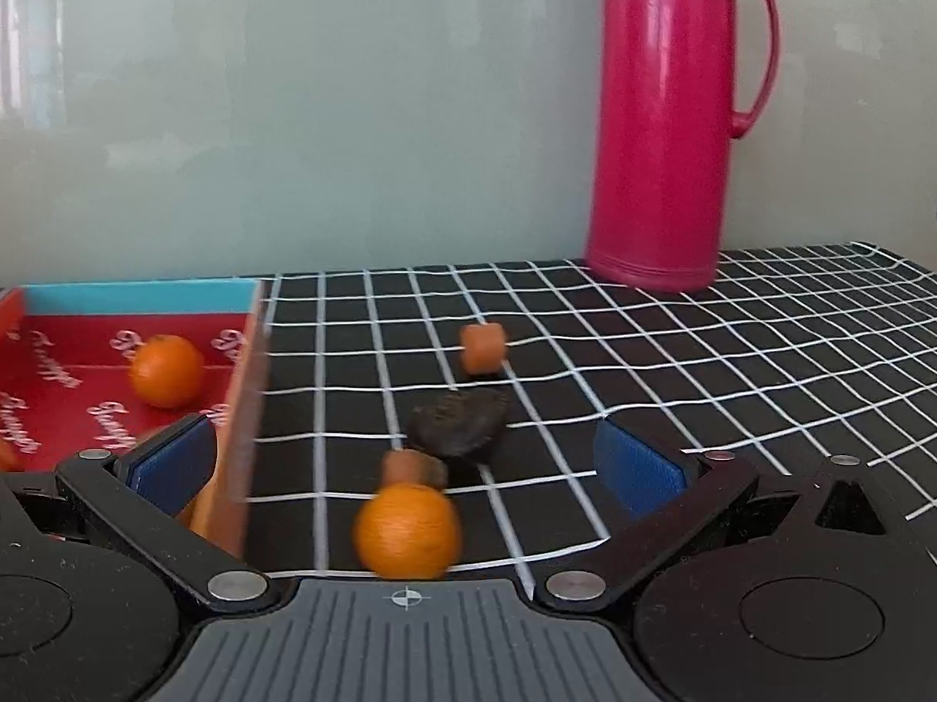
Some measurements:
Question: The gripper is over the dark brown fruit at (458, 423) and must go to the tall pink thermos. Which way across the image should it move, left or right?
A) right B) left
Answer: A)

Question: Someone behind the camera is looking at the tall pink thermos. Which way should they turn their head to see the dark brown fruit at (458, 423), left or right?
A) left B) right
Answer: A)

